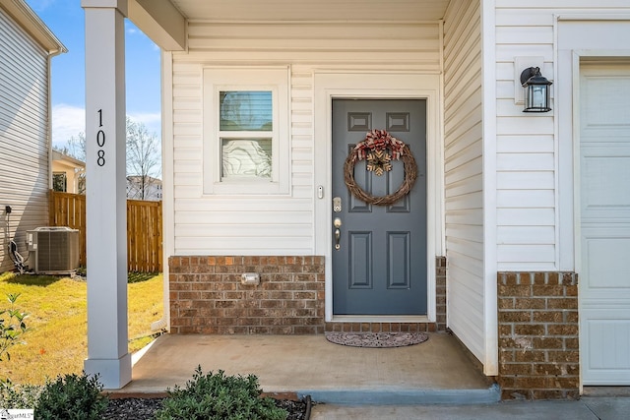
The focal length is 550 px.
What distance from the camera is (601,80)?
11.4ft

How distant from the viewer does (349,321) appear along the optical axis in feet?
15.8

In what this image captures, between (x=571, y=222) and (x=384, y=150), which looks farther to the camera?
(x=384, y=150)

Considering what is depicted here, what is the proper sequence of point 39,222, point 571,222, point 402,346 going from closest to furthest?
point 571,222 < point 402,346 < point 39,222

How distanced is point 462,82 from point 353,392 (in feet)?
7.70

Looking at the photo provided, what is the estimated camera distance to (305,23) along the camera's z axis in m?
4.86

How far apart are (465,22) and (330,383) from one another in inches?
105

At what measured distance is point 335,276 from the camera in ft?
16.2

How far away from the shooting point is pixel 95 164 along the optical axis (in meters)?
3.44

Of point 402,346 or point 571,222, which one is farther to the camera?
point 402,346

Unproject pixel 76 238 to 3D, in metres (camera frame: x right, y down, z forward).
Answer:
(-4.23, 0.51, 9.75)

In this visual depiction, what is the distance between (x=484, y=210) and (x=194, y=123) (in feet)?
8.88

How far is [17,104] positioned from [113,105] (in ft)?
29.5

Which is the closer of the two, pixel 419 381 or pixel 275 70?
pixel 419 381

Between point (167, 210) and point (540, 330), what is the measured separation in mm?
3174

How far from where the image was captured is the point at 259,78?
16.0 ft

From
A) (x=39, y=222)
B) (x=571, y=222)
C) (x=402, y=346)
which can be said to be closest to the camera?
(x=571, y=222)

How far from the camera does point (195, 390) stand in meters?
2.66

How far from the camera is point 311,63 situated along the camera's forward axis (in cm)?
487

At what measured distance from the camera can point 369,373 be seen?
3.71 meters

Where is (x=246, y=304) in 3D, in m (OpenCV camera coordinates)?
(-0.60, 0.83, 4.84)

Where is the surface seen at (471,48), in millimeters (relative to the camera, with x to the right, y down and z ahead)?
(1068, -1105, 3768)

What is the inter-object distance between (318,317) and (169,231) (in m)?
1.52
